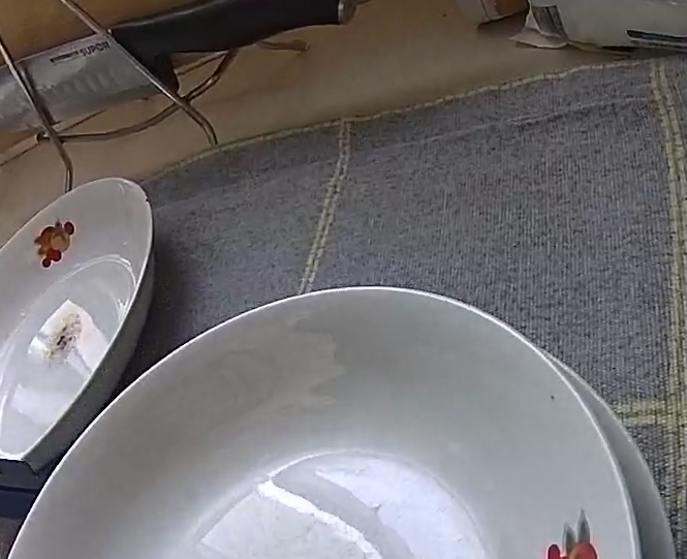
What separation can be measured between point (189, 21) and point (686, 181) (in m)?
0.234

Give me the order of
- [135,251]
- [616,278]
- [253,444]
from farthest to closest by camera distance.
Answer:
[135,251] → [616,278] → [253,444]

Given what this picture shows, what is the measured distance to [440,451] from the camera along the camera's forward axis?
0.552ft

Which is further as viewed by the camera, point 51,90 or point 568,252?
point 51,90

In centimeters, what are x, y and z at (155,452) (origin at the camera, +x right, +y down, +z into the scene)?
(-5.1, 4.5, 20.3)

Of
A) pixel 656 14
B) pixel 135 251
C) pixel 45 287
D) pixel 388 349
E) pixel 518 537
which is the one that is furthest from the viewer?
pixel 45 287

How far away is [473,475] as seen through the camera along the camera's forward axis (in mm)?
160

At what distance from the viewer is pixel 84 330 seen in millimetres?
366

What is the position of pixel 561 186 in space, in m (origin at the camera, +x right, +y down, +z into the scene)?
(0.074, -0.033, 0.262)

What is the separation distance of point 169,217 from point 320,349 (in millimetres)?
231

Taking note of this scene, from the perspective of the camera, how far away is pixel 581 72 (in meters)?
0.297

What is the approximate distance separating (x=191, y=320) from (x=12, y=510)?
5.20 inches

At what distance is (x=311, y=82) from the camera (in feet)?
1.349

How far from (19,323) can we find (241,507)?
10.76 inches

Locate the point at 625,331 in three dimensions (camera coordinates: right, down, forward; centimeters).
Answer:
(7.9, 1.3, 21.0)

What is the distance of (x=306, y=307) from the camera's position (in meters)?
0.190

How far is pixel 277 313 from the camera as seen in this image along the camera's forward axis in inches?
7.63

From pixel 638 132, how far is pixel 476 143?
0.066 meters

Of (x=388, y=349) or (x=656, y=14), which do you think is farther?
(x=656, y=14)

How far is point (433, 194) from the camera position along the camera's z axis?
0.295 m

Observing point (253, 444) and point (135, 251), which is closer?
point (253, 444)

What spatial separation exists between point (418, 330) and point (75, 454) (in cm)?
10.0

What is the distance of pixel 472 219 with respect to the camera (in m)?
0.274
